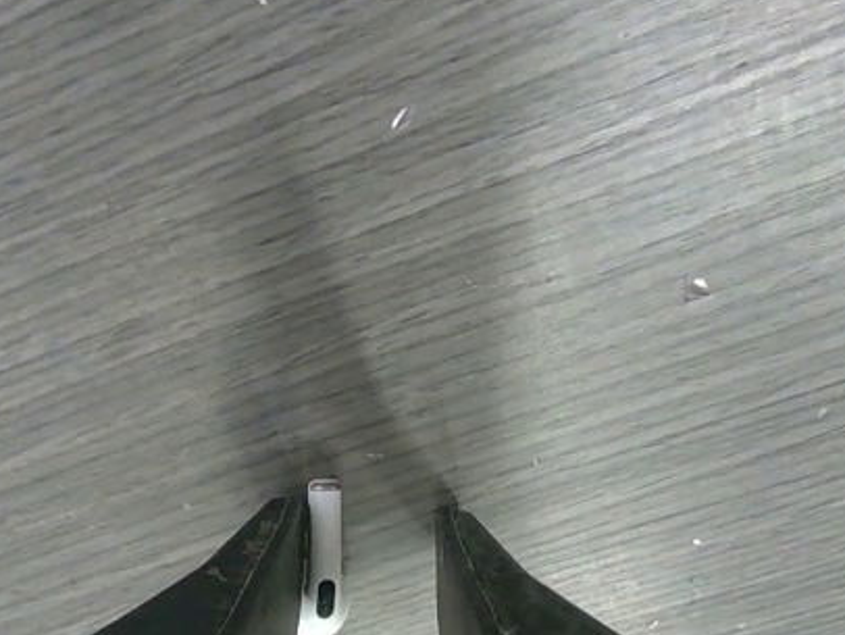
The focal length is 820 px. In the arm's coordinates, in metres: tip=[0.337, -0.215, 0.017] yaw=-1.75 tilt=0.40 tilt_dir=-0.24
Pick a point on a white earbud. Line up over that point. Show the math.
White earbud: pixel (323, 613)
Spot straight below the gripper: (364, 514)
Gap right in the picture ~ -0.008 m
Gap up in the picture ~ -0.022 m
Picture right, in the arm's axes = (cos(yaw), sin(yaw)) = (cos(-1.75), sin(-1.75)) = (-0.178, -0.984)
Picture up, in the arm's axes = (-sin(yaw), cos(yaw)) = (0.984, -0.178)
Move = gap right * picture right + gap up * picture up = -0.008 * (-0.178, -0.984) + (-0.022) * (0.984, -0.178) = (-0.020, 0.012) m
Target = tip + move = (0.337, -0.215) + (-0.020, 0.012) = (0.317, -0.203) m
Distance to move = sqrt((-0.020)**2 + 0.012**2) = 0.023 m
Lined up before moving (within 0.02 m)? 0.023 >= 0.02, so no
